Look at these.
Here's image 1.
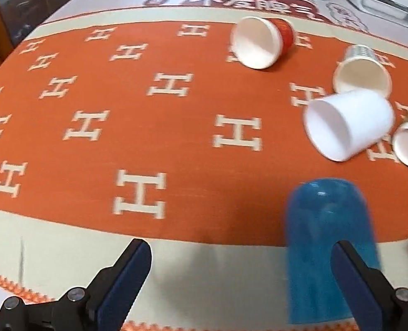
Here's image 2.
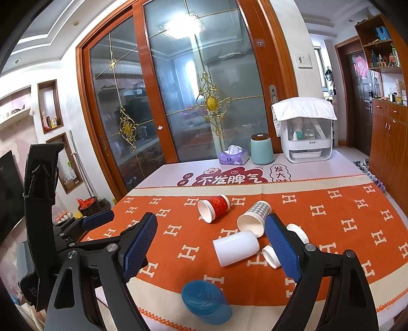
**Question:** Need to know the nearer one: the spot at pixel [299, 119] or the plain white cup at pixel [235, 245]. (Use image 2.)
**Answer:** plain white cup at pixel [235, 245]

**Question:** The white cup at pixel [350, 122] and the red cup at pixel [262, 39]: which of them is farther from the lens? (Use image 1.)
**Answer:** red cup

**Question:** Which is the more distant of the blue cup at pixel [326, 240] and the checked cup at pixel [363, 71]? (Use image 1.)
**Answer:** checked cup

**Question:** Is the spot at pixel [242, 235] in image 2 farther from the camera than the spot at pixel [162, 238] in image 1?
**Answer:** yes

